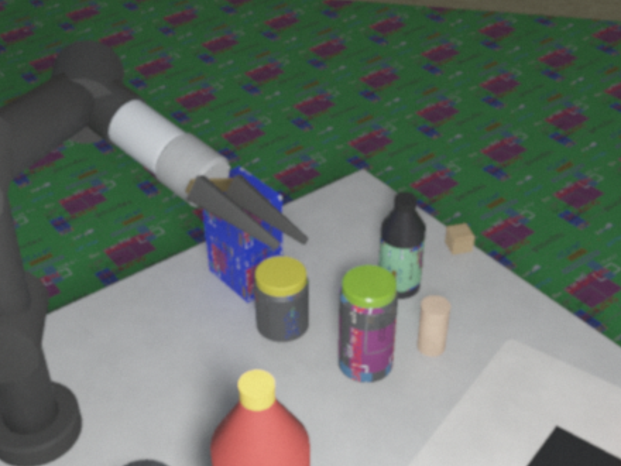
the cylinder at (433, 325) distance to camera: 116.7 centimetres
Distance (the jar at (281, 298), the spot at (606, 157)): 186.9 centimetres
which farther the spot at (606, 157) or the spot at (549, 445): the spot at (606, 157)
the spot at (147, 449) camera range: 108.2 centimetres
